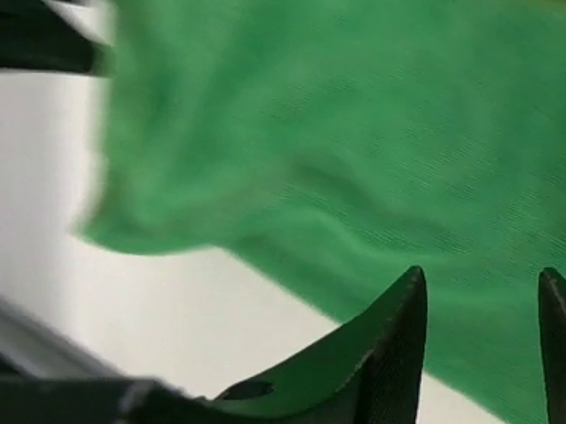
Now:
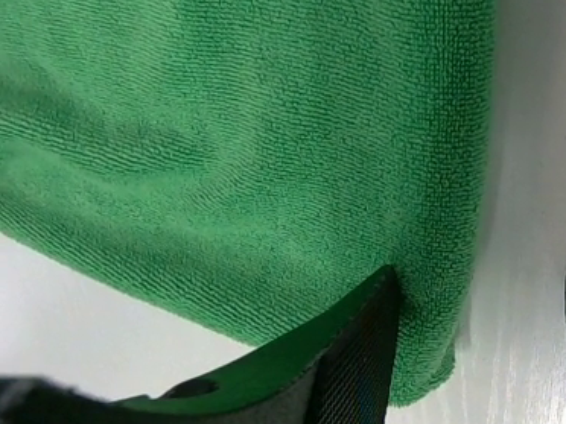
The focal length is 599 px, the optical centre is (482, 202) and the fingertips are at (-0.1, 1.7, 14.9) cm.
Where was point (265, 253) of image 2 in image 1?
[483, 319]
